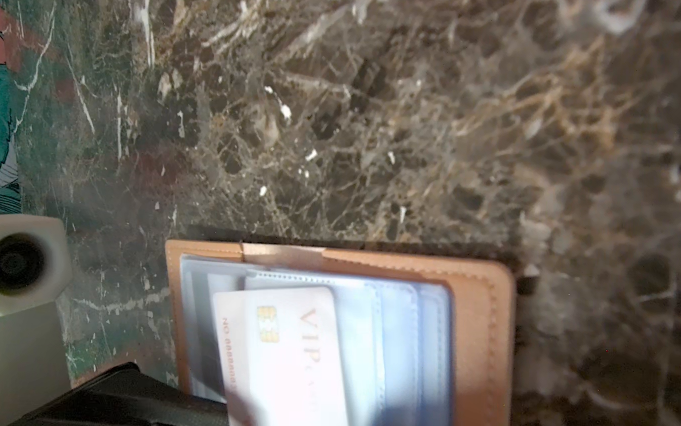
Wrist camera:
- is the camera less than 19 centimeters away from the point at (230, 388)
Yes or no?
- Yes
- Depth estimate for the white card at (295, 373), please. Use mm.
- 104 millimeters
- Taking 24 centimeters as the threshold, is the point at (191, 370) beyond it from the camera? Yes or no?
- No
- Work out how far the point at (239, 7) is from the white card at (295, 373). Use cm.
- 12.9 centimeters
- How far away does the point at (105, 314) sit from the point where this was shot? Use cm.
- 27.9 centimeters
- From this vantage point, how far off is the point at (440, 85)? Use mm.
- 86 millimeters
